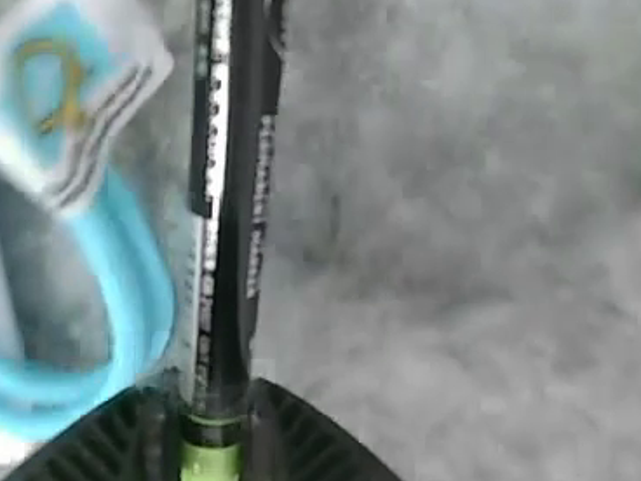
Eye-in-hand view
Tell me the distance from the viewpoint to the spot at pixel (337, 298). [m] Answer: 0.139
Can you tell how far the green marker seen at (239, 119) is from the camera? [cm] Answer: 9.5
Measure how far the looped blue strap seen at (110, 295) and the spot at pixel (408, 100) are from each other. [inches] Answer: 2.3
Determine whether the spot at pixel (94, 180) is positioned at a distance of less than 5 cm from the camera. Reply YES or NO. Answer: NO.
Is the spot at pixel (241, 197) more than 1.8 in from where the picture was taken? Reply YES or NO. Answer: YES.
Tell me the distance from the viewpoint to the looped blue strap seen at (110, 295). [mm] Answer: 127
